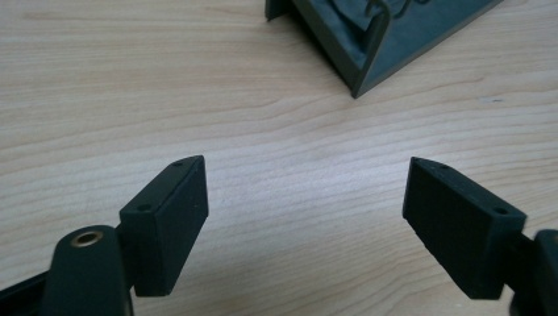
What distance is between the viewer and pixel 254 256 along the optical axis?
0.132 m

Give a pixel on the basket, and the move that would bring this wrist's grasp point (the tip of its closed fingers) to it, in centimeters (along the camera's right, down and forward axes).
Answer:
(369, 45), offset (4.4, -7.4, 5.5)

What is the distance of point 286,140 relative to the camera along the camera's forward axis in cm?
16.4

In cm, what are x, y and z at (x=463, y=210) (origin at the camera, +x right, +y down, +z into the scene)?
(4.7, 1.3, 7.2)

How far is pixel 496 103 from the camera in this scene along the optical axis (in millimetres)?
199

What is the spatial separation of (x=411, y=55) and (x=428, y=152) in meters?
0.072

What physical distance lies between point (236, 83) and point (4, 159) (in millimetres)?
125

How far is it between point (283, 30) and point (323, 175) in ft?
0.390

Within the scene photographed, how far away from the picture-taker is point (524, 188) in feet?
0.546

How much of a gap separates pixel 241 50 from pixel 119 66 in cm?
7.8

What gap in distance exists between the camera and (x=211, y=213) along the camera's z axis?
0.140 m

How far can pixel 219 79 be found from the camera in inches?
7.09

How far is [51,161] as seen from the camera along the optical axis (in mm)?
142

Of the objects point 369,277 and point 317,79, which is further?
point 317,79

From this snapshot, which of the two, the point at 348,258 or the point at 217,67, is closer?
the point at 348,258

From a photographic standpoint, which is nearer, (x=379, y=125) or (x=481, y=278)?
(x=481, y=278)

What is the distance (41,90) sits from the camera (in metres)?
0.160

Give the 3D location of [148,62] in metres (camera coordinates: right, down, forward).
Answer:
(-0.083, -0.061, 0.180)
